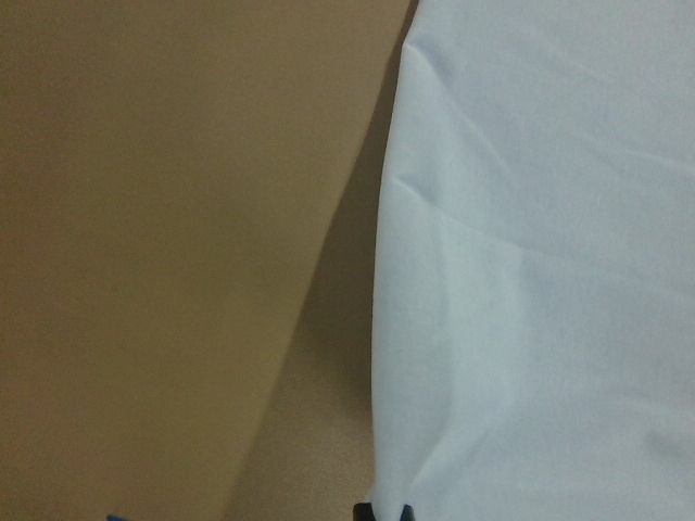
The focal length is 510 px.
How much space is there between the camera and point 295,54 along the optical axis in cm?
22.8

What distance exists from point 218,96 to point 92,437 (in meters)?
0.16

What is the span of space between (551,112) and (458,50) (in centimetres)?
5.2

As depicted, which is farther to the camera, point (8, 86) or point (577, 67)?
point (577, 67)

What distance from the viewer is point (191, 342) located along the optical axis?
0.22m

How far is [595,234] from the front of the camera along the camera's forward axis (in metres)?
0.24

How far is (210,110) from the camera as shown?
8.83 inches

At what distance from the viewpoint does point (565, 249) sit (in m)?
0.24

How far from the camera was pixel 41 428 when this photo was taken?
0.710 ft

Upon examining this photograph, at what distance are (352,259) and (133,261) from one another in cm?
9.6

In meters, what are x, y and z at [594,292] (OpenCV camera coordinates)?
(0.116, 0.014, 0.237)

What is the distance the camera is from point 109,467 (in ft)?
0.72

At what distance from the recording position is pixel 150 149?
8.74 inches

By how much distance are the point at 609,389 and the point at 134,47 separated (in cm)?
26.7

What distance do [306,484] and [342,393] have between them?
0.04 metres

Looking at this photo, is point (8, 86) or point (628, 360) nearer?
point (8, 86)

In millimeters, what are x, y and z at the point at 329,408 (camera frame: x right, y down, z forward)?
(-8, 66, 228)

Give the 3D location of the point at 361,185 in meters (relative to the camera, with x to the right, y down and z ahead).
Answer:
(0.006, -0.036, 0.229)

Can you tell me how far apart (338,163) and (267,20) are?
7.1cm

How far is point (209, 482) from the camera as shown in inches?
8.77
